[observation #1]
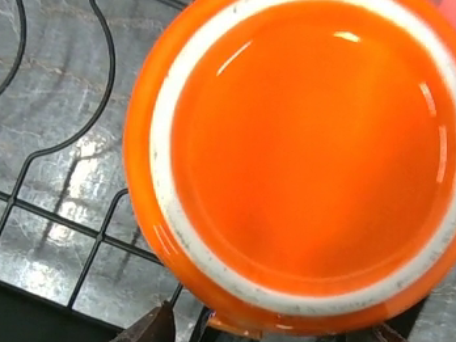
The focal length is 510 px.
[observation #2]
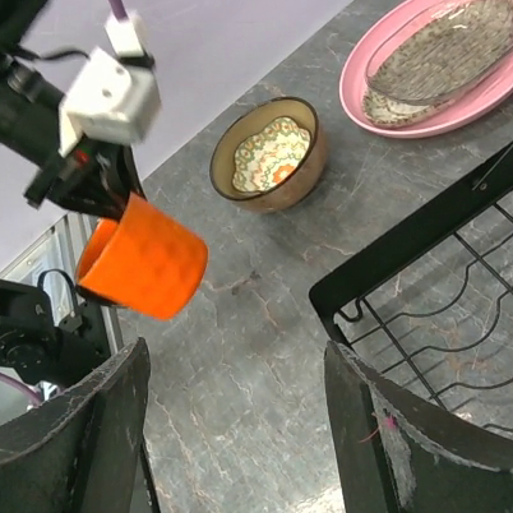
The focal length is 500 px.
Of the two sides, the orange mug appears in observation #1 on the right.
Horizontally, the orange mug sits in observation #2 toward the left.
